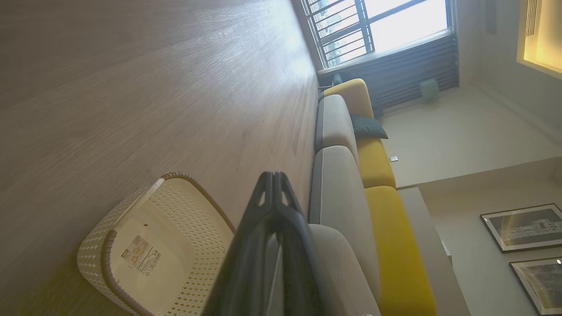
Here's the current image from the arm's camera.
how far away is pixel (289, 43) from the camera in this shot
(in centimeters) 225.6 centimeters
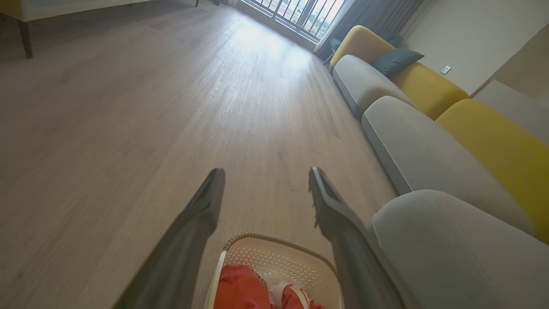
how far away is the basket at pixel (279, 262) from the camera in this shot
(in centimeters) 52.2 centimeters
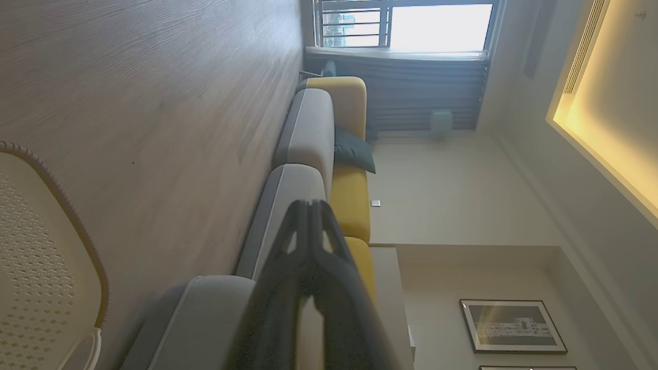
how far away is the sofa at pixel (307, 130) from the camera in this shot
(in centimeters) 226.7 centimeters
